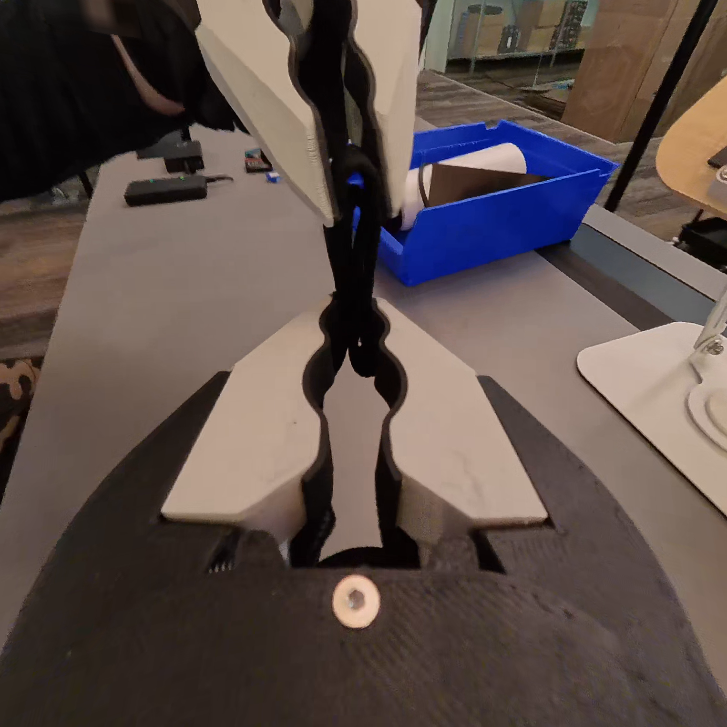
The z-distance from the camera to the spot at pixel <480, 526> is 6.5 centimeters.
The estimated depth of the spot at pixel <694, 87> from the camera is 267.8 centimeters.
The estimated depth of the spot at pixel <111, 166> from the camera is 73.9 centimeters.
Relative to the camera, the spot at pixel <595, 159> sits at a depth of 46.6 centimeters.
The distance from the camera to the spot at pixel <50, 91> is 20.6 centimeters.
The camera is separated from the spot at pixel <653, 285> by 45.6 centimeters.
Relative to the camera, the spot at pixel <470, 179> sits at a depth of 49.0 centimeters.
